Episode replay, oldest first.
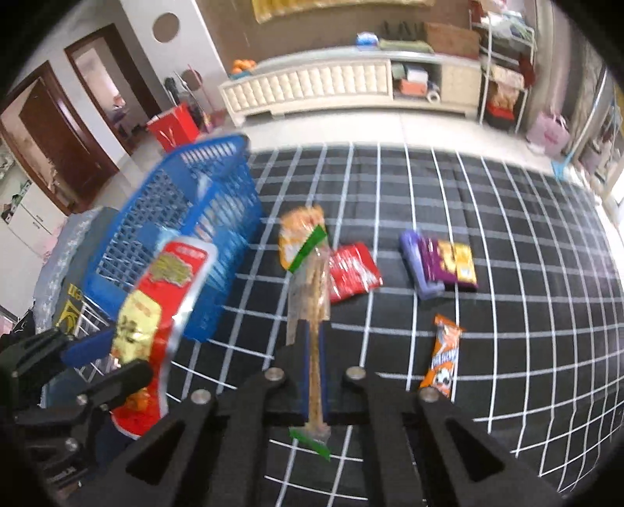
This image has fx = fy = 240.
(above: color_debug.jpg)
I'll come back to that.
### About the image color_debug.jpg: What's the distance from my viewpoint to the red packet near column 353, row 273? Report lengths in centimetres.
Around 27.5 centimetres.

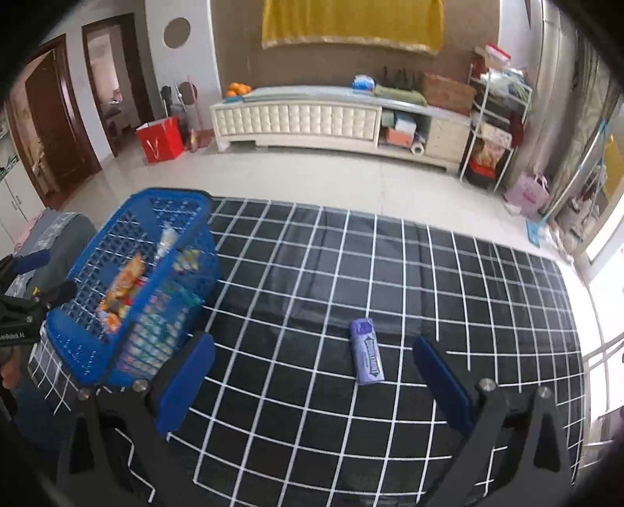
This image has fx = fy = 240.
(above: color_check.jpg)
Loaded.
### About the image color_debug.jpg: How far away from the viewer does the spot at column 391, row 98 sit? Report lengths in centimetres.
Around 117.8 centimetres.

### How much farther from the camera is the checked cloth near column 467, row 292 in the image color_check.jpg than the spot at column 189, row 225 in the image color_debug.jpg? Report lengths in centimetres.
12.3 centimetres.

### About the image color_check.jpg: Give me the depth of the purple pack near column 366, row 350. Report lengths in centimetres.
Around 25.6 centimetres.

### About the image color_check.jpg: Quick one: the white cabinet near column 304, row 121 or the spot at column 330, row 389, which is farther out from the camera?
The white cabinet near column 304, row 121.

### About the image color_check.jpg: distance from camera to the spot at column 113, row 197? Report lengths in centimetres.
Around 139.4 centimetres.

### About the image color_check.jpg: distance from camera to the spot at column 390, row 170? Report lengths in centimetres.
Around 135.3 centimetres.

